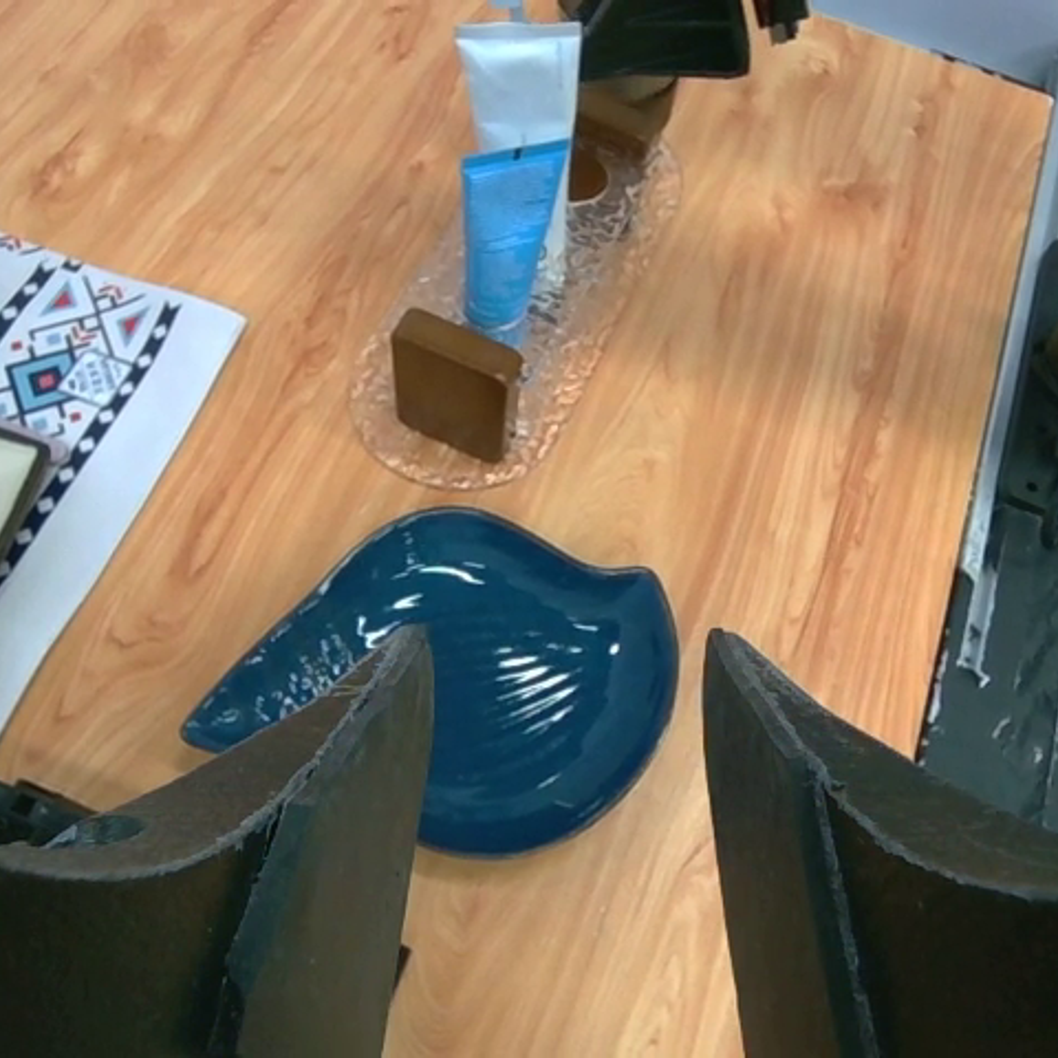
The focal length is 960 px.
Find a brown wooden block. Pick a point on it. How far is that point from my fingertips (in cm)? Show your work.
Where the fingertips would meet: at (565, 649), depth ≈ 14.9 cm
Brown wooden block: at (457, 369), depth ≈ 43.2 cm
Forward = object depth - fingertip depth = 43.2 - 14.9 = 28.3 cm
Right of the fingertips ≈ -5.2 cm
Down from the fingertips ≈ -9.4 cm
Straight-line distance = √(forward² + right² + down²) = √(28.3² + (-5.2)² + (-9.4)²) = 30.3 cm
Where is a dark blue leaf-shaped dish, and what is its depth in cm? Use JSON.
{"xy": [554, 651], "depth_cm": 43.5}
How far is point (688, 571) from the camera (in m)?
0.487
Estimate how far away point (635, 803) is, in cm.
43.6
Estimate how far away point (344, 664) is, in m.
0.422
